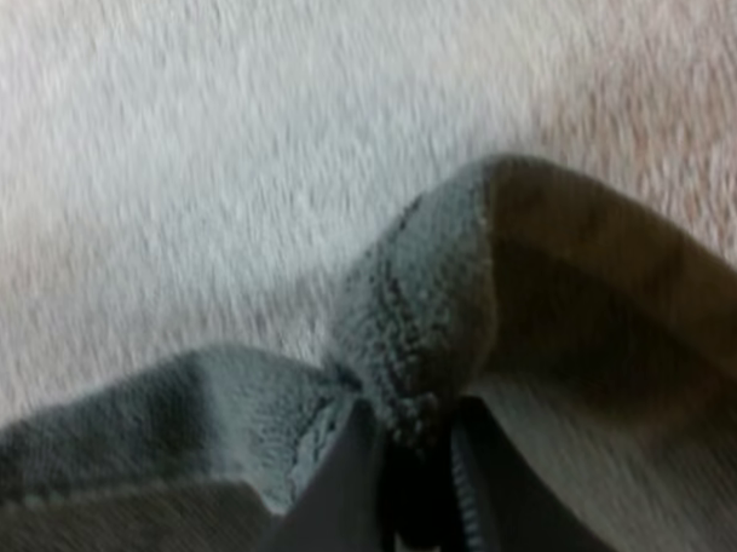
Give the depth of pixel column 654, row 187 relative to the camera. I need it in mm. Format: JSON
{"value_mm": 182}
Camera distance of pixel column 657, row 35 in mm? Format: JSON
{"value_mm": 180}
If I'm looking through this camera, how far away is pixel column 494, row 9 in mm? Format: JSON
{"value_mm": 200}
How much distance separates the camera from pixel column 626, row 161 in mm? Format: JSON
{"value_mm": 185}
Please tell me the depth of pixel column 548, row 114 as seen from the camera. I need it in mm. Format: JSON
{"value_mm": 194}
